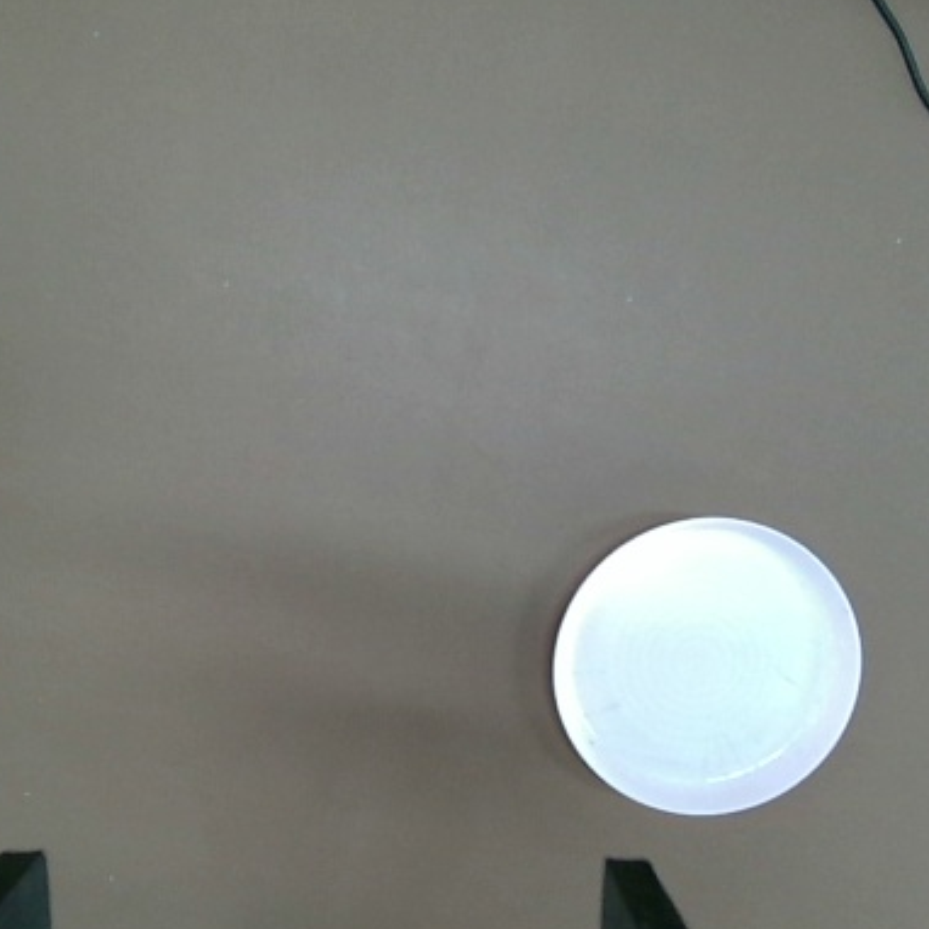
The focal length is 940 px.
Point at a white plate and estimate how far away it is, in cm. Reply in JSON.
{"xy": [708, 655], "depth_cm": 58.7}
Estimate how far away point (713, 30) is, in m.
0.541
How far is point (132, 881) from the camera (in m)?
0.621
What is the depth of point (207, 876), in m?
0.619
